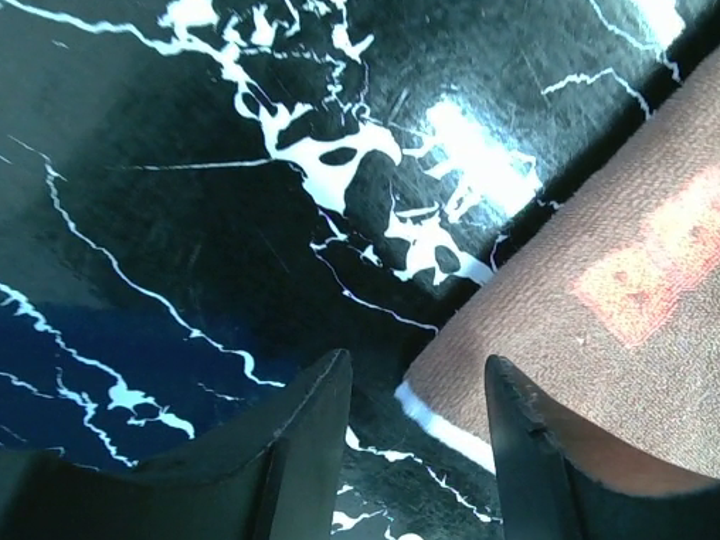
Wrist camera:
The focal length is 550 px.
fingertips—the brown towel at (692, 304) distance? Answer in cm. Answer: 8.4 cm.
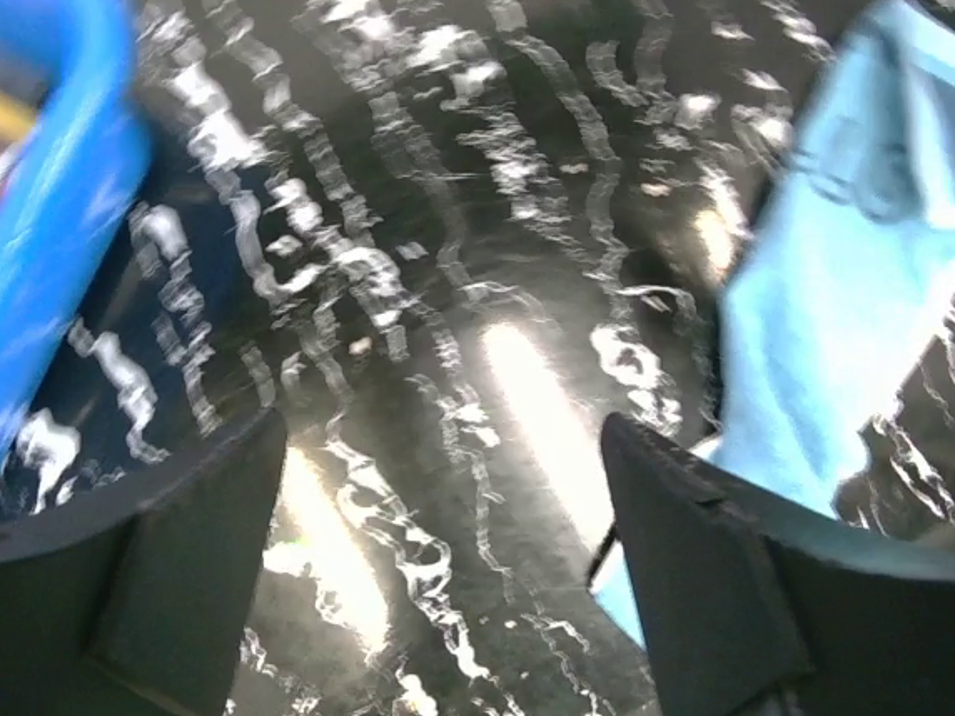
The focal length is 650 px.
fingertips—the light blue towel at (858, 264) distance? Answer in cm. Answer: 33.4 cm.
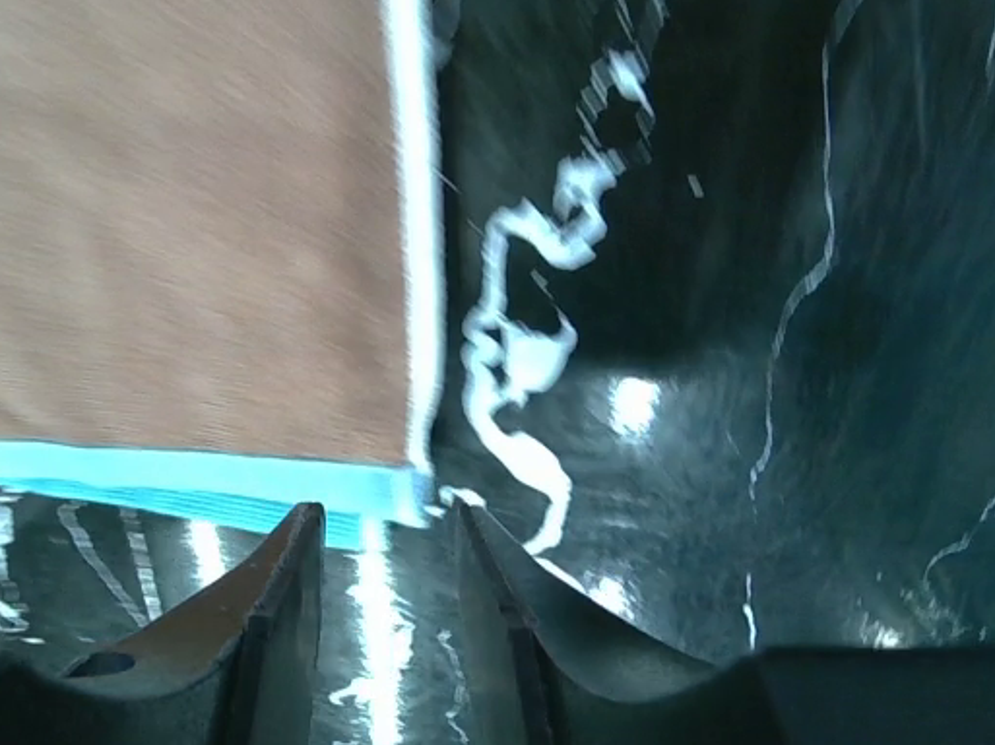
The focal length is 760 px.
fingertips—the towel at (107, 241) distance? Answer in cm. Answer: 9.6 cm.
